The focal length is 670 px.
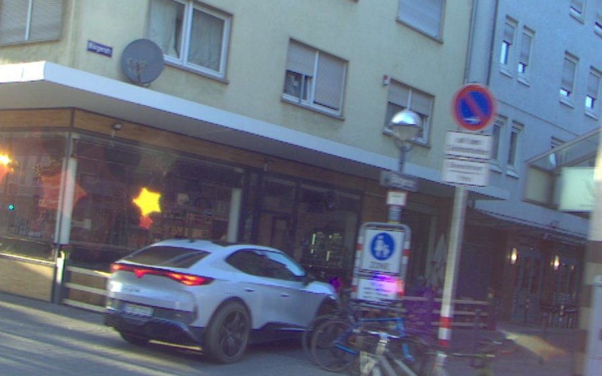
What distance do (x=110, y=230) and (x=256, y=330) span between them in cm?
998

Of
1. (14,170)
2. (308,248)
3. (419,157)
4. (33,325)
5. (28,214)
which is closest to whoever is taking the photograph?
(33,325)

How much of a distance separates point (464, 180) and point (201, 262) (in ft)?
12.7

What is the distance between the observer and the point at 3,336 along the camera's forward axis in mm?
9020

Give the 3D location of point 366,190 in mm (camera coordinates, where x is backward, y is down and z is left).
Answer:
(-18723, 88, -1767)

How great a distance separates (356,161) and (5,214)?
8.68 m

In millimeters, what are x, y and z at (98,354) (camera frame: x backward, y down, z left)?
(-8462, 2100, 2674)

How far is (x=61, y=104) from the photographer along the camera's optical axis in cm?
1232

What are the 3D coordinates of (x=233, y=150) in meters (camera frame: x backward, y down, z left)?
(-15.33, -0.82, 1.57)

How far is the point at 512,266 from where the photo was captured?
2446 cm

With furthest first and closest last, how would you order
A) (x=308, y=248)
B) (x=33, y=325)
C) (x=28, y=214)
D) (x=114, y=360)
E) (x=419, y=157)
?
(x=419, y=157) → (x=308, y=248) → (x=28, y=214) → (x=33, y=325) → (x=114, y=360)

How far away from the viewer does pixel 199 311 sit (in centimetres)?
834

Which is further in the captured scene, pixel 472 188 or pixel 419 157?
pixel 419 157

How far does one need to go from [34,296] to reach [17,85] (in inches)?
155

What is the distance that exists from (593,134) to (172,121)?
287 inches

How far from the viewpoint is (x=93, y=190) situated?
59.9 feet

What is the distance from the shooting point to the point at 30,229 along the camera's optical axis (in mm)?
16177

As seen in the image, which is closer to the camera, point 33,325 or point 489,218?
point 33,325

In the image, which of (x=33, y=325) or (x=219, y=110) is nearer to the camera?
(x=33, y=325)

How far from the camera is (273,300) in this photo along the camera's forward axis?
969 centimetres

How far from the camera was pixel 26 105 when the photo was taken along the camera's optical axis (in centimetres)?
1278

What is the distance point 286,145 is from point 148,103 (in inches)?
145

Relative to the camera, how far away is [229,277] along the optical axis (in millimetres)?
8949
